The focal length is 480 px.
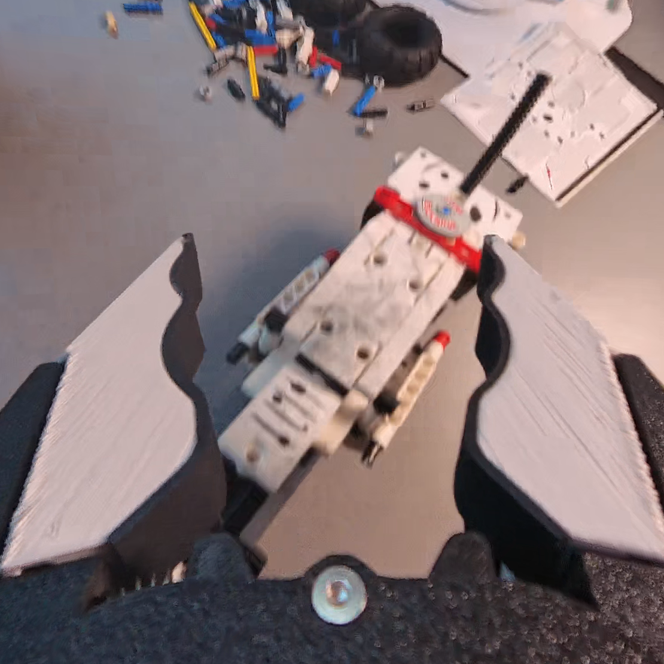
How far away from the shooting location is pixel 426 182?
0.203 metres

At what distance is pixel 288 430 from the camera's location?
16.0 cm

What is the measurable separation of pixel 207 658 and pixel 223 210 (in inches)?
9.62

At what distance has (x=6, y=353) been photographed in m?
0.234

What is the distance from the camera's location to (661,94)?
33.2cm

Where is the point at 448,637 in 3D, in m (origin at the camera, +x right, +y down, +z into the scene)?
(0.012, 0.030, 0.051)

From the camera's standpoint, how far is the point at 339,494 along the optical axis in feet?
0.767

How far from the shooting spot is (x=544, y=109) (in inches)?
12.20

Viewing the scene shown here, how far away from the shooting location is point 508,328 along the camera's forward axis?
96 millimetres

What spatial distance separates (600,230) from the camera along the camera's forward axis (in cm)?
29.3

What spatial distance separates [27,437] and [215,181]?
222mm

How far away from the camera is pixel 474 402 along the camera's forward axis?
0.266 ft

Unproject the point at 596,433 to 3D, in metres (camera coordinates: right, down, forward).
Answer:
(0.041, 0.015, 0.076)

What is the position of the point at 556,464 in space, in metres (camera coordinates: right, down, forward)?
(0.033, 0.019, 0.071)
